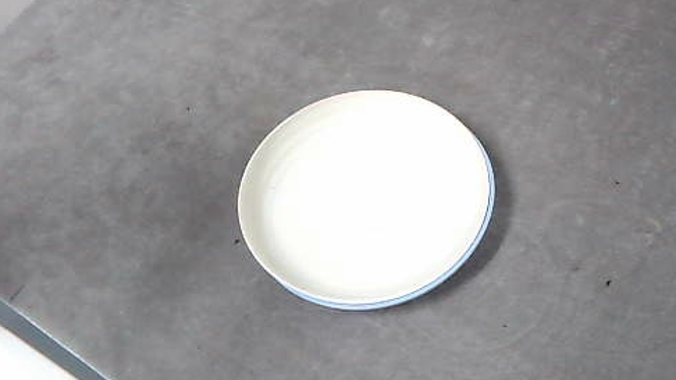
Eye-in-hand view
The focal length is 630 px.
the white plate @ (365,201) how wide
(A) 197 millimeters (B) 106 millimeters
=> (A)
